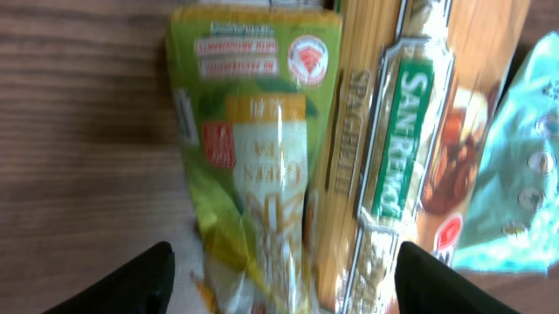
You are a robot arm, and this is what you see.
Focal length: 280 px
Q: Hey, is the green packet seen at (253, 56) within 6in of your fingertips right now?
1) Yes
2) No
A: 1
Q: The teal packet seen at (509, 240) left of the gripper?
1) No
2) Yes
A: 1
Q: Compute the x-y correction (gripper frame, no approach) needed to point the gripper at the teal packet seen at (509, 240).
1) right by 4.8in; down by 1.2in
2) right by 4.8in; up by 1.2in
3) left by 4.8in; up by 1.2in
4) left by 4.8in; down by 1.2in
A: 1
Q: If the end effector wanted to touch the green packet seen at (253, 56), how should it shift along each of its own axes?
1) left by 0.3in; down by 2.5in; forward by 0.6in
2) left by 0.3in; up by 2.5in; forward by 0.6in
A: 2
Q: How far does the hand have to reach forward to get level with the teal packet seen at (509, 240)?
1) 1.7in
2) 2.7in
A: 1
